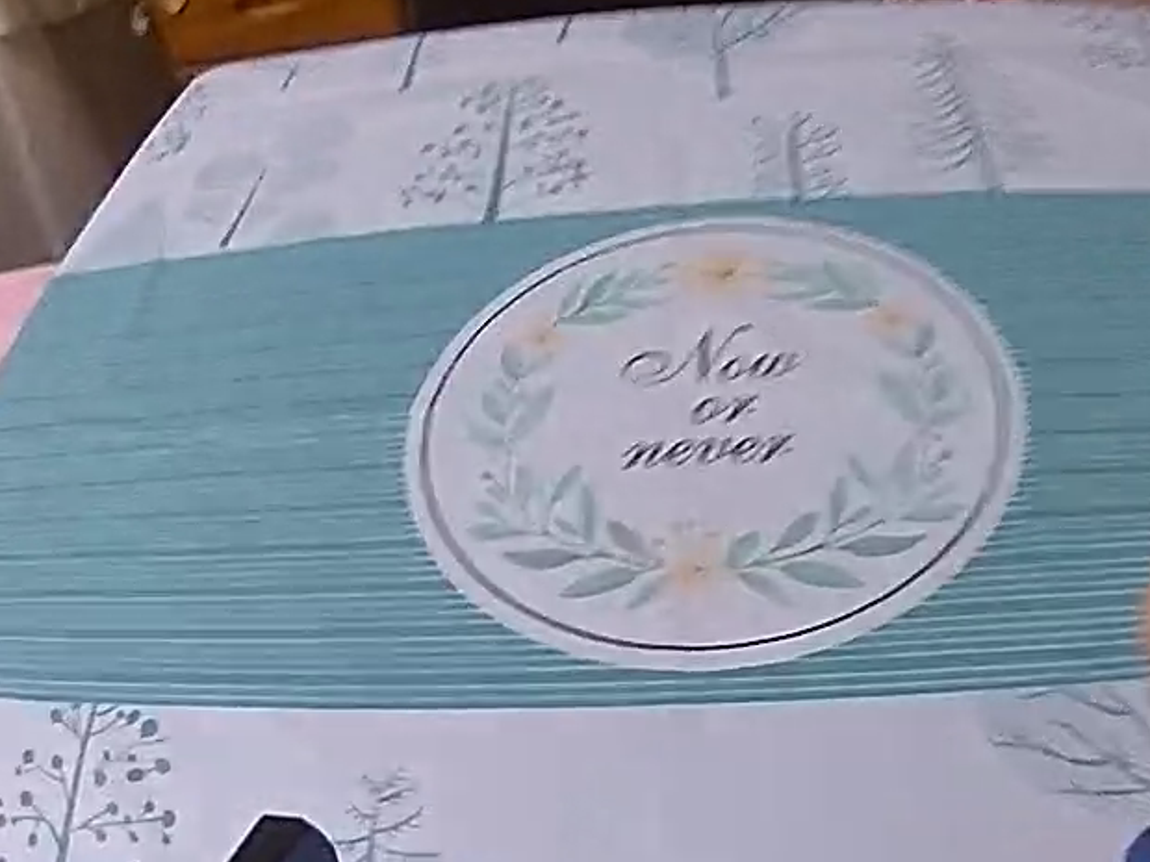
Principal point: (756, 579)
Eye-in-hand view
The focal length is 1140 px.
Provide the 3D position vector of the round emblem in the camera's frame, axes x right, y up, z forward, in centimetres.
(-0.5, 1.9, 37.1)
